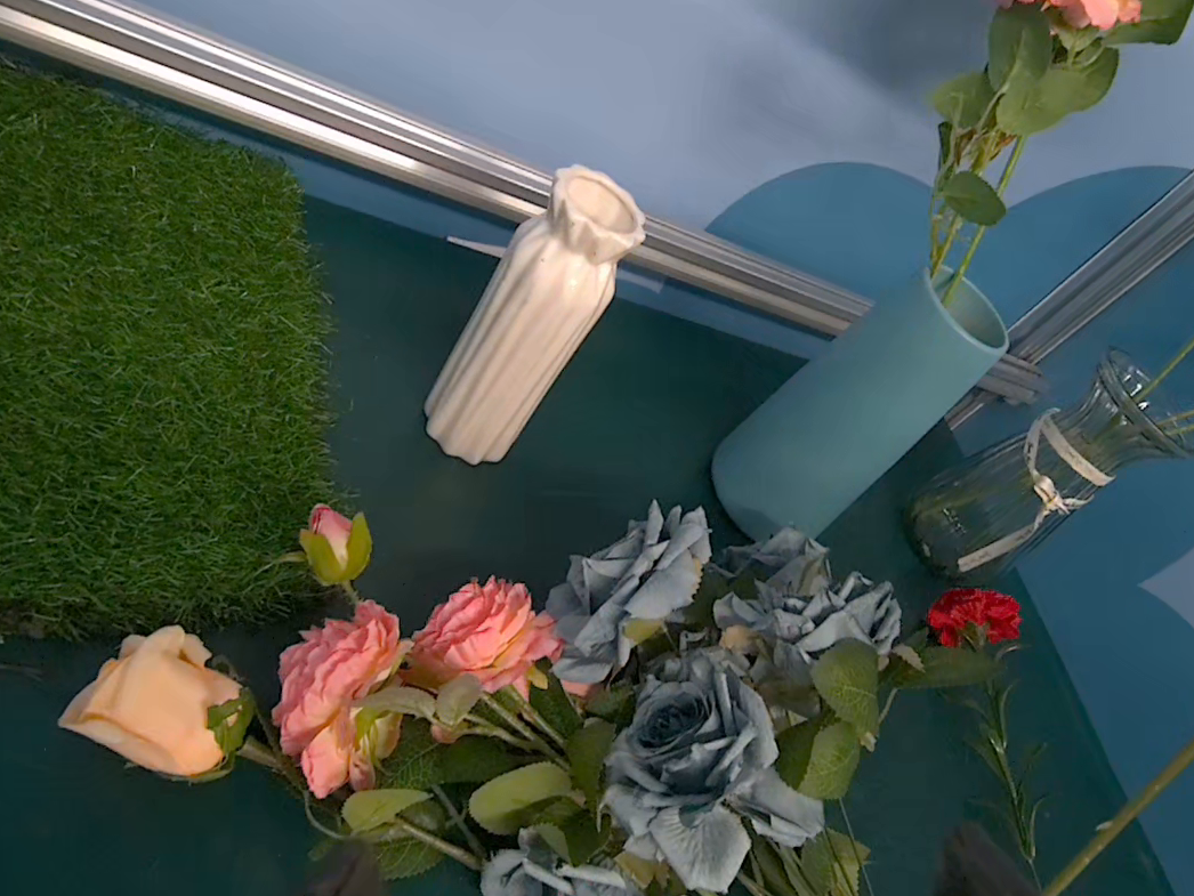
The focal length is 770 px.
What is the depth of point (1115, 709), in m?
0.689
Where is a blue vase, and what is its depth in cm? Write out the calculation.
Position in the image: (841, 420)
Endpoints: (734, 521), (978, 292)
Span in pixels = √((978 - 734)² + (521 - 292)²) = 335 px
True span ≈ 21.6 cm
Distance = focal length · true span / span in pixels = 770 · 21.6 / 335 = 49.6 cm
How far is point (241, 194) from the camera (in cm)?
45.0
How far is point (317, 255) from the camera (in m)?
0.476
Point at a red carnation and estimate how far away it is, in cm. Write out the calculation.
Position in the image: (985, 611)
Endpoints: (928, 617), (1019, 617)
Span in pixels = 1019 - 928 = 91 px
True span ≈ 6.7 cm
Distance = focal length · true span / span in pixels = 770 · 6.7 / 91 = 56.7 cm
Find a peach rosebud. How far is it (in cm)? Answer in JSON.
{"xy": [148, 696], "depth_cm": 27.5}
